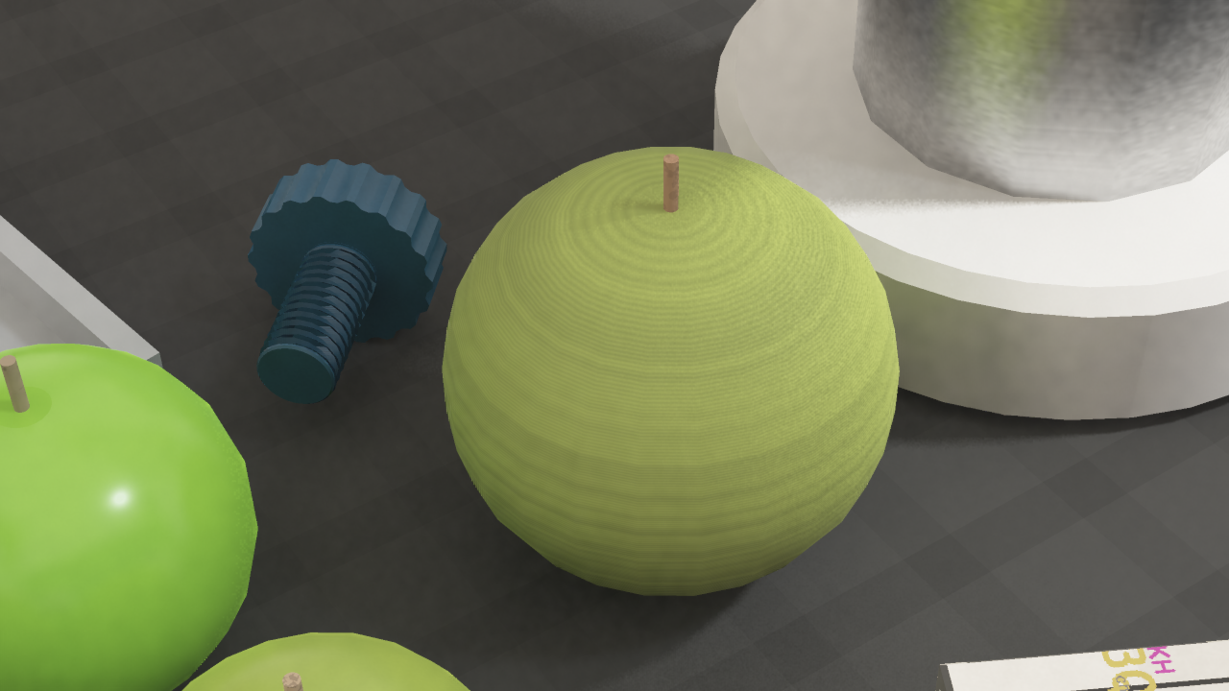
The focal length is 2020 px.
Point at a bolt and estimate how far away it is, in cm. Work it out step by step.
Position in the image: (339, 271)
Edges: (287, 399), (379, 172)
Apparent size = √((379 - 287)² + (399 - 172)²) = 245 px
True size ≈ 4.9 cm
Distance = focal length × true size / apparent size = 2020 × 4.9 / 245 = 40.4 cm
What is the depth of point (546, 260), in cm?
33.1
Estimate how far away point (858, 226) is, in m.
0.390
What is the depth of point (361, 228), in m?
0.398
